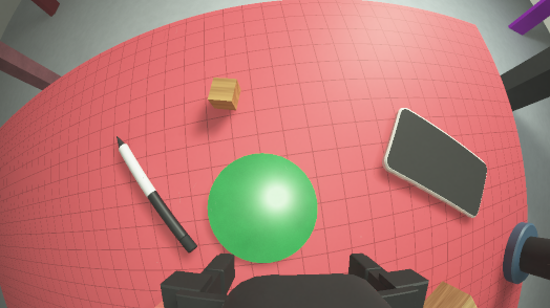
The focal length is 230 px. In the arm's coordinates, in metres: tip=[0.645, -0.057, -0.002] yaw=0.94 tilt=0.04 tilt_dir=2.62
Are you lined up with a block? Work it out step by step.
Block: at (225, 93)
Spot straight below the gripper: (290, 254)
Offset right in the image ~ -0.055 m
Offset up in the image ~ 0.135 m
Image right, in the arm's axes = (cos(yaw), sin(yaw)) = (cos(0.94), sin(0.94)) = (0.590, 0.808)
Image up, in the arm's axes = (-sin(yaw), cos(yaw)) = (-0.808, 0.590)
Move = offset right * image right + offset up * image up = -0.055 * (0.590, 0.808) + 0.135 * (-0.808, 0.590) = (-0.142, 0.035) m
New position = tip + move = (0.645, -0.057) + (-0.142, 0.035) = (0.503, -0.022) m
Length of the move = sqrt((-0.142)**2 + 0.035**2) = 0.146 m
Lined up (within 0.02 m)? 0.146 >= 0.02, so no
